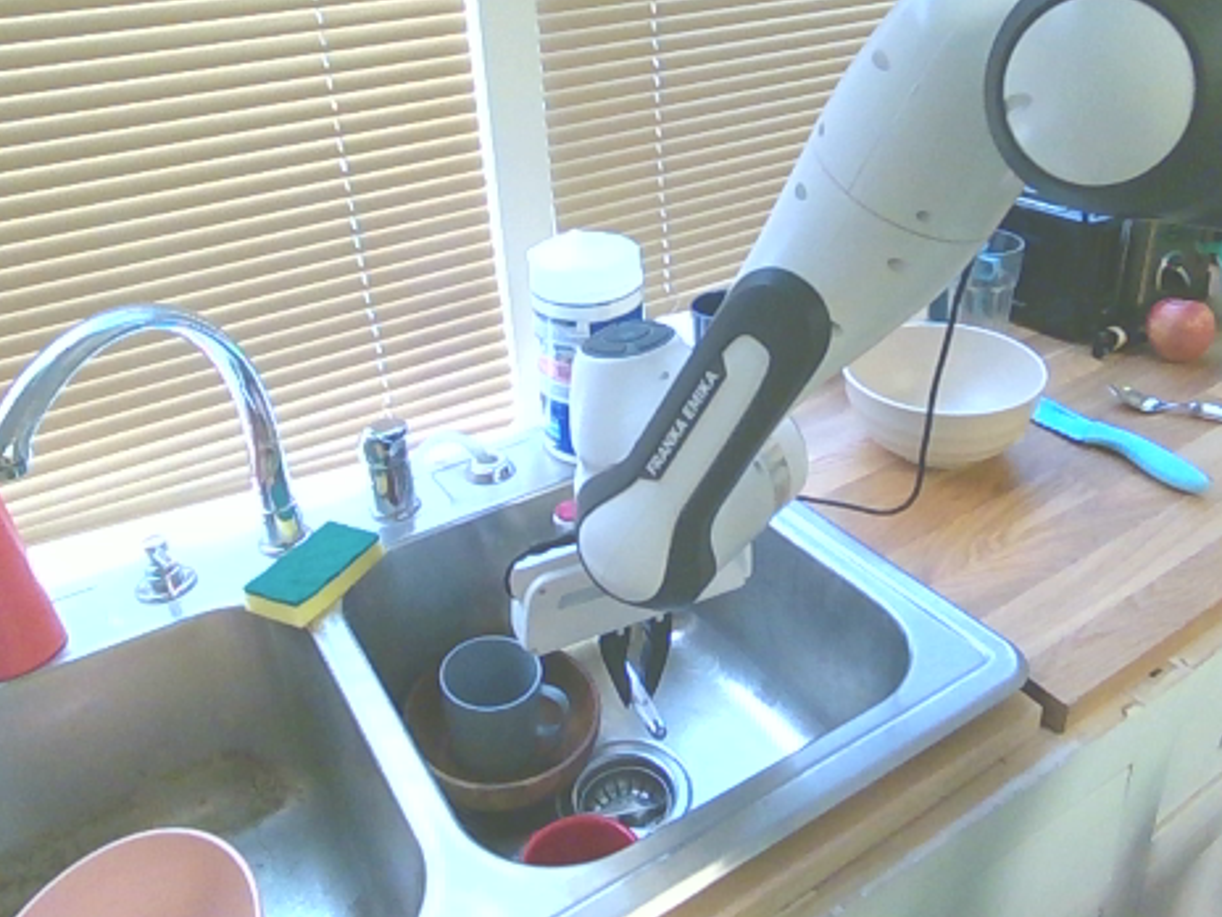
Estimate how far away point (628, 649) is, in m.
0.845
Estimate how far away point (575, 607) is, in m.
0.794
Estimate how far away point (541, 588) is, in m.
0.773
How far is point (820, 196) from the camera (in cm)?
53.2
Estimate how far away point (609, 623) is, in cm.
81.5
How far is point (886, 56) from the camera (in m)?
0.491
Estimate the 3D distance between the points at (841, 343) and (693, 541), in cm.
15.2
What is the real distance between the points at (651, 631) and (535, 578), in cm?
13.1
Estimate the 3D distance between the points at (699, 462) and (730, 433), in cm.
3.0
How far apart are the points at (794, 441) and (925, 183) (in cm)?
25.7
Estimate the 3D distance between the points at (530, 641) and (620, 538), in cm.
21.6
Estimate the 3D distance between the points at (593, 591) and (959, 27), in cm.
51.0
